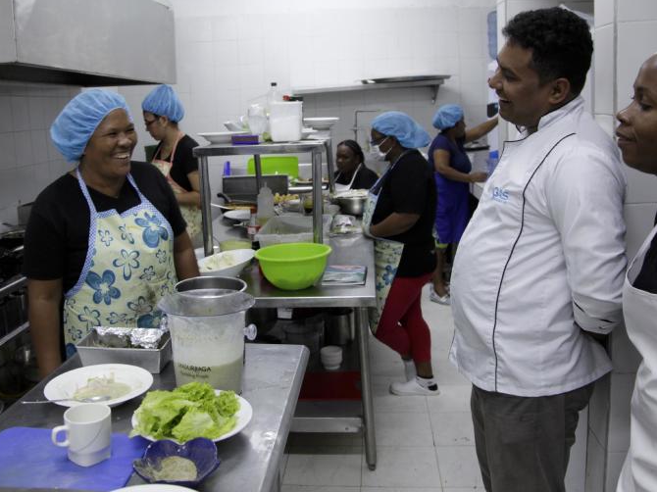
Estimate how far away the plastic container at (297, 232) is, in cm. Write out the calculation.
Edges: (255, 235), (328, 231)
Actual size ≈ 35.6 cm
Size in pixels = √((328 - 255)² + (235 - 231)²) = 73 px
Focal length ≈ 630 px
Depth = focal length · actual size / size in pixels = 630 · 35.6 / 73 = 307.2 cm
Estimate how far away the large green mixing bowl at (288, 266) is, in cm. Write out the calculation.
Edges: (254, 256), (330, 251)
Actual size ≈ 30.0 cm
Size in pixels = √((330 - 254)² + (256 - 251)²) = 76 px
Depth = focal length · actual size / size in pixels = 630 · 30.0 / 76 = 248.7 cm
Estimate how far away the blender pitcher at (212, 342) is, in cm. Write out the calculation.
Edges: (217, 276), (217, 389)
Actual size ≈ 24.5 cm
Size in pixels = 389 - 276 = 113 px
Depth = focal length · actual size / size in pixels = 630 · 24.5 / 113 = 136.6 cm
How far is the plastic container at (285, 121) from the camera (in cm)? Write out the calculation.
Edges: (285, 101), (285, 142)
Actual size ≈ 16.9 cm
Size in pixels = 142 - 101 = 41 px
Depth = focal length · actual size / size in pixels = 630 · 16.9 / 41 = 259.7 cm
